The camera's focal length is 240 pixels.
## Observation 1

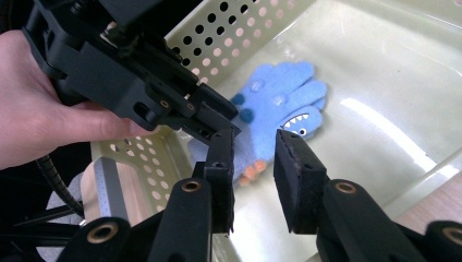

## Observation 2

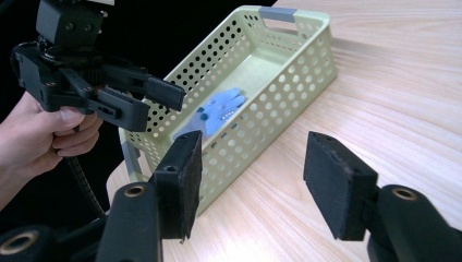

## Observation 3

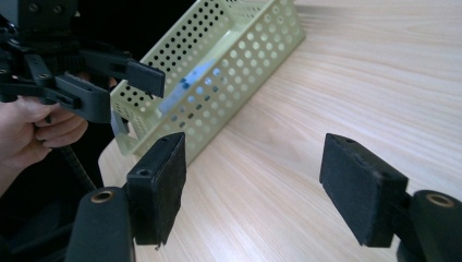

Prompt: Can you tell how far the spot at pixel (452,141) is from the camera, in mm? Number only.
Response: 177

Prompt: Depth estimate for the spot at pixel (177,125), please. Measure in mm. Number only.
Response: 289

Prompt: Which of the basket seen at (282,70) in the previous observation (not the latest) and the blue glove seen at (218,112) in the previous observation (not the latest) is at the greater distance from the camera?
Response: blue glove

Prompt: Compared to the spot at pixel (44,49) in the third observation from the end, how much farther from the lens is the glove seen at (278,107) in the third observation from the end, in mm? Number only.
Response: 82

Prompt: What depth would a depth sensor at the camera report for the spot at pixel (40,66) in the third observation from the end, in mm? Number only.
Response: 122

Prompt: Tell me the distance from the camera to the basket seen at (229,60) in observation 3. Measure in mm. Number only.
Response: 285

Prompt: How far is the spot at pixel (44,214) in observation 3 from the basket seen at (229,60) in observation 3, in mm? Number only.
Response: 400

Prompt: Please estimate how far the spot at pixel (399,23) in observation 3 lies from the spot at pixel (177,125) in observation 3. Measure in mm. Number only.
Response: 277

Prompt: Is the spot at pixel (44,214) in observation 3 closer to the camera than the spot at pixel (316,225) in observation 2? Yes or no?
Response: no

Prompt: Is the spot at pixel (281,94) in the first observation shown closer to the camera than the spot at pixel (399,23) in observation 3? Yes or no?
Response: yes

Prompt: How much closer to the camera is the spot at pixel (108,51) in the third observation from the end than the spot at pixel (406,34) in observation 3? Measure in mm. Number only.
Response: 127

